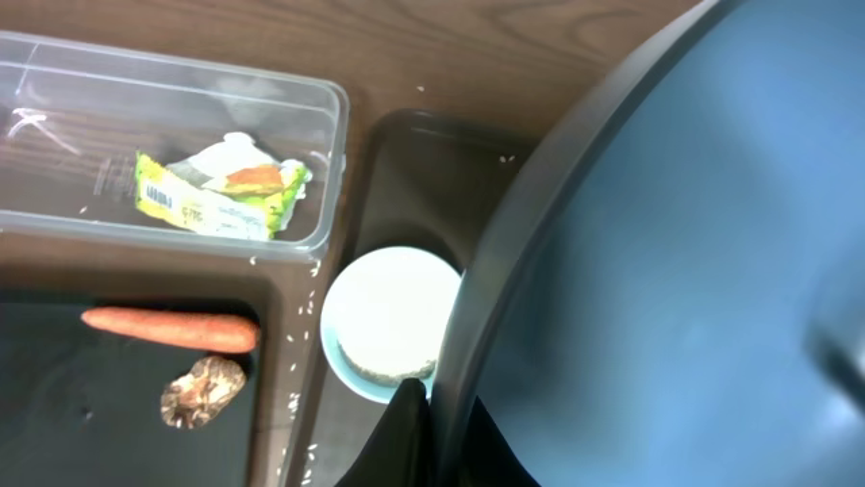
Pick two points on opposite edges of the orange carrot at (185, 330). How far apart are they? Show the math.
Actual size ≈ 13.7 cm
Edge pixels: (86, 323), (257, 336)
Size in pixels = √((257 − 86)² + (336 − 323)²) = 171 px
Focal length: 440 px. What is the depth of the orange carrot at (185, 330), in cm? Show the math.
Distance from the camera = focal length × actual size ÷ size in pixels = 440 × 13.7 ÷ 171 = 35.3 cm
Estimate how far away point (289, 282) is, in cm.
38.4
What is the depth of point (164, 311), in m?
0.350
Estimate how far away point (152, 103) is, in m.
0.377
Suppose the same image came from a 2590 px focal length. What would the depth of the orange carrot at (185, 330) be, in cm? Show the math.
Distance from the camera = focal length × actual size ÷ size in pixels = 2590 × 13.7 ÷ 171 = 207.5 cm
